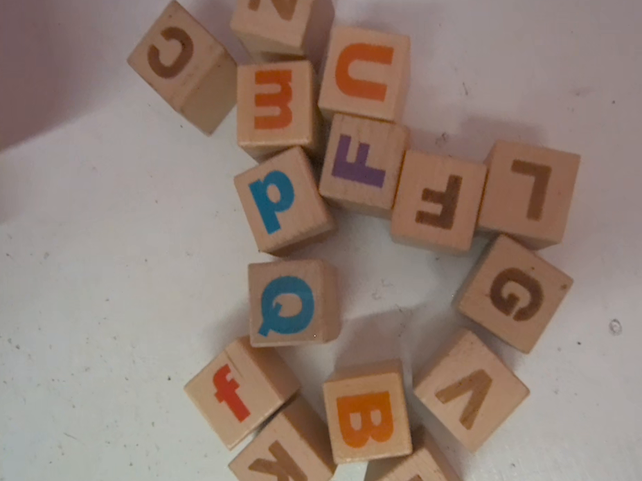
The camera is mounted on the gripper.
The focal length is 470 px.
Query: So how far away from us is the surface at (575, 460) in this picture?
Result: 7.1 inches
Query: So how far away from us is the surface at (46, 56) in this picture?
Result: 9.8 inches
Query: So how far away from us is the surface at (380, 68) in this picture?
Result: 7.3 inches
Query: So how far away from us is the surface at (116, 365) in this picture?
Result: 8.8 inches
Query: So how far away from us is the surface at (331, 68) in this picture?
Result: 7.4 inches
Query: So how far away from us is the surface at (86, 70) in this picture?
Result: 9.6 inches
